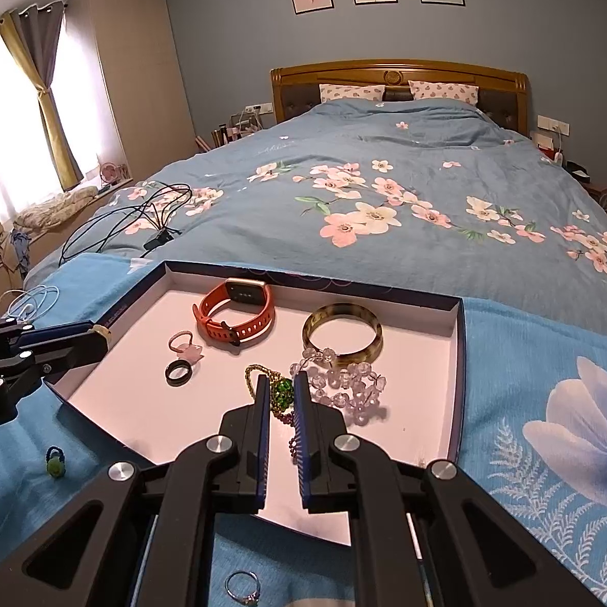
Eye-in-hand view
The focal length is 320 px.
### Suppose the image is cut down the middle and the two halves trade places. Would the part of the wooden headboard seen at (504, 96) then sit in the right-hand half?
no

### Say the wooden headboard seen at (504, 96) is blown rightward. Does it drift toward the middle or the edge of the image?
the edge

